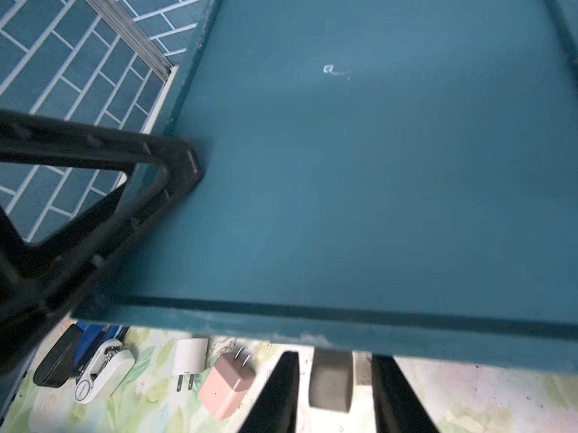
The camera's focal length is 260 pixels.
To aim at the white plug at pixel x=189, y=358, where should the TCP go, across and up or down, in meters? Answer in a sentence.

The lateral and vertical move bringing the gripper in line with the white plug at pixel x=189, y=358 is 0.16 meters left and 0.18 meters down.

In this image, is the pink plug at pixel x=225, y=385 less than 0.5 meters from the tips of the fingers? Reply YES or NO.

YES

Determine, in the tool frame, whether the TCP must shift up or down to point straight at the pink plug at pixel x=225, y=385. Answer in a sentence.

For pointing at the pink plug at pixel x=225, y=385, the required vertical shift in gripper coordinates is down.

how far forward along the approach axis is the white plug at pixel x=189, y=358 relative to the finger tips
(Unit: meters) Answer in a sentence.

Moving straight along its axis, the tool tip reaches the level of the white plug at pixel x=189, y=358 after 0.13 meters.

